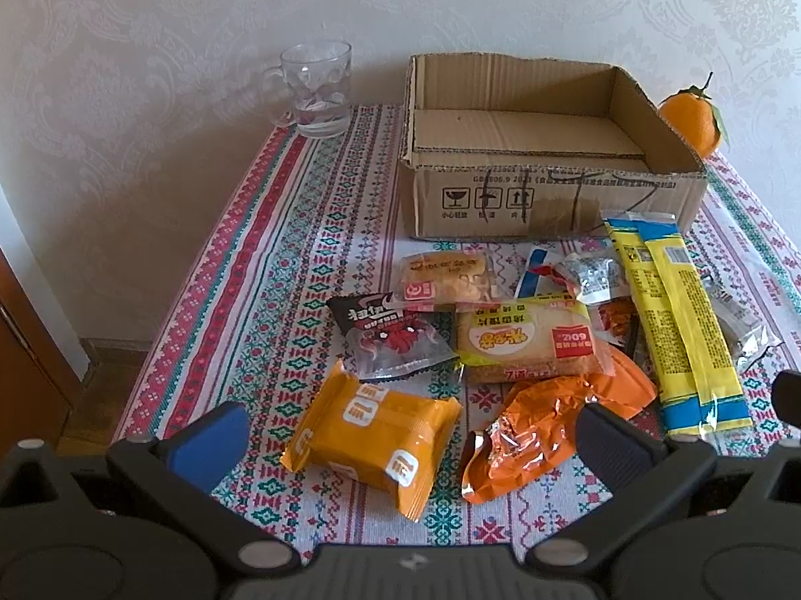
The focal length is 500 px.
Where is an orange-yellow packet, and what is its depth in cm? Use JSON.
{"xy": [386, 439], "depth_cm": 24.2}
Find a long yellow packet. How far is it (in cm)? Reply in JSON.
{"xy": [701, 396], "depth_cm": 27.1}
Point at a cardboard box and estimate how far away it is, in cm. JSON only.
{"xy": [514, 147], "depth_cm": 50.0}
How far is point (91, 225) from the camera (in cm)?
71.8
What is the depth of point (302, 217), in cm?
42.9
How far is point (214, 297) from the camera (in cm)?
36.3
